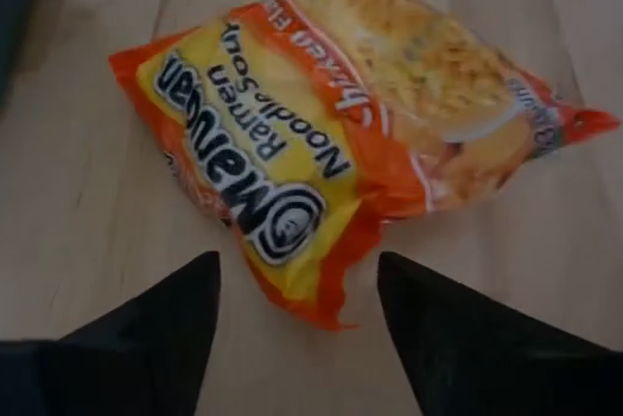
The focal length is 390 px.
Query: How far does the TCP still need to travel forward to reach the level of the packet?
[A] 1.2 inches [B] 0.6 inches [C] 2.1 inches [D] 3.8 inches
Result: B
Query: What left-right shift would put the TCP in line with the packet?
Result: right: 0.4 inches
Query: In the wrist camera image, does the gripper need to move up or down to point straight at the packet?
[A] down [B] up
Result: B
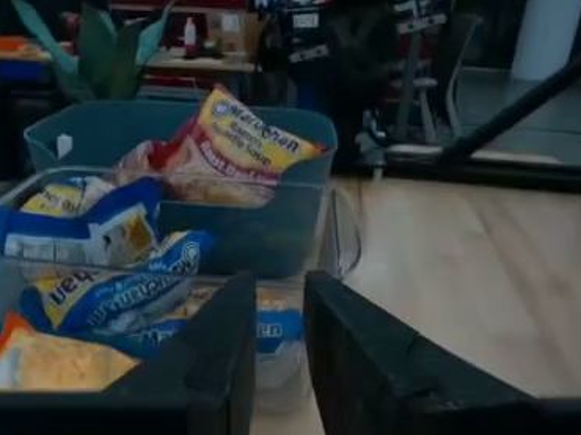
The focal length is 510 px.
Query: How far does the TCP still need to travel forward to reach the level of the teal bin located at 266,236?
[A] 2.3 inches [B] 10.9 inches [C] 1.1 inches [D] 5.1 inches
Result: B
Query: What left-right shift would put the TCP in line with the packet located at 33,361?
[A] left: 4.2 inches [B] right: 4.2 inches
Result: A
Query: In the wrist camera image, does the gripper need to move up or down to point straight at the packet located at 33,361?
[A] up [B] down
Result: B
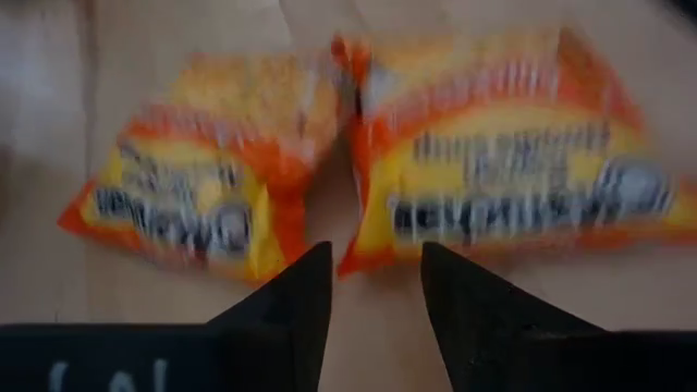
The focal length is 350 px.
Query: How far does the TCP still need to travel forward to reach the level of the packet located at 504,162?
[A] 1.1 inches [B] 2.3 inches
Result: A
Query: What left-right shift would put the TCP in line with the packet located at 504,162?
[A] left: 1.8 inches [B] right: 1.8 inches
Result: B
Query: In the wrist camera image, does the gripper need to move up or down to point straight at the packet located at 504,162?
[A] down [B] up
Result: B
